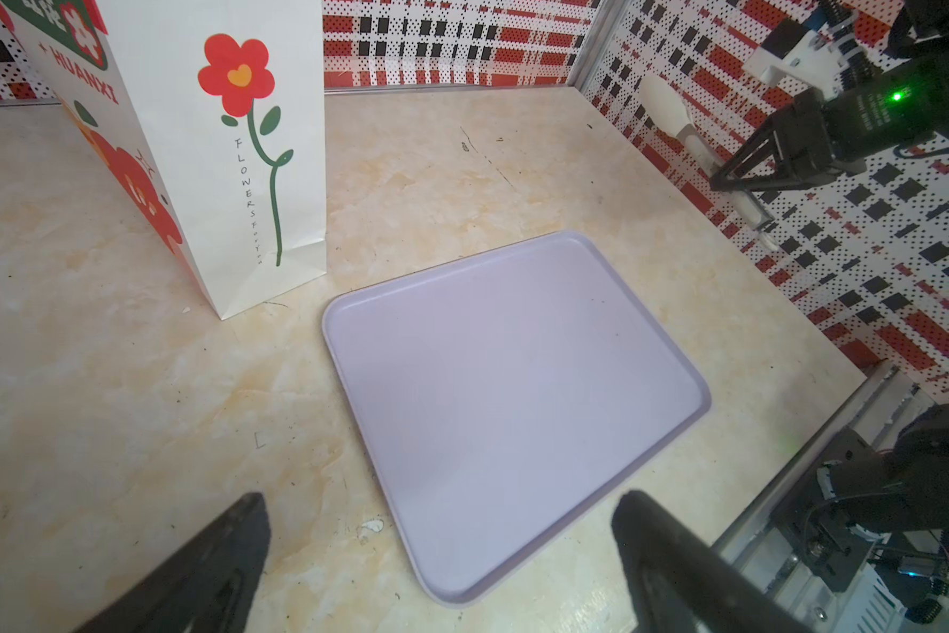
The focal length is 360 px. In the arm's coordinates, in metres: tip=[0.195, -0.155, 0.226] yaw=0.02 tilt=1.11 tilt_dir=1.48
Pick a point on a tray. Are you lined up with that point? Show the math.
Tray: at (519, 384)
Spot straight below the gripper: (376, 565)
Error right in the picture: about 0.132 m
Error up in the picture: about 0.145 m
Picture right, in the arm's axes = (cos(yaw), sin(yaw)) = (cos(0.02), sin(0.02)) = (1.000, 0.020)
Picture up, in the arm's axes = (-sin(yaw), cos(yaw)) = (-0.020, 1.000)
Move = error right * picture right + error up * picture up = 0.132 * (1.000, 0.020) + 0.145 * (-0.020, 1.000) = (0.129, 0.148) m
Goal = tip + move = (0.195, -0.155) + (0.129, 0.148) = (0.324, -0.007) m
Distance to move = sqrt(0.129^2 + 0.148^2) = 0.196 m
Lined up (within 0.02 m)? 0.196 >= 0.02, so no
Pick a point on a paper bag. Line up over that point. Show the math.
Paper bag: at (184, 78)
Spot straight below the gripper: (376, 565)
Error right in the picture: about -0.134 m
Error up in the picture: about 0.190 m
Picture right, in the arm's axes = (cos(yaw), sin(yaw)) = (cos(0.02), sin(0.02)) = (1.000, 0.020)
Picture up, in the arm's axes = (-sin(yaw), cos(yaw)) = (-0.020, 1.000)
Move = error right * picture right + error up * picture up = -0.134 * (1.000, 0.020) + 0.190 * (-0.020, 1.000) = (-0.138, 0.187) m
Goal = tip + move = (0.195, -0.155) + (-0.138, 0.187) = (0.057, 0.032) m
Distance to move = sqrt((-0.138)^2 + 0.187^2) = 0.232 m
Lined up already (within 0.02 m)? 0.232 >= 0.02, so no
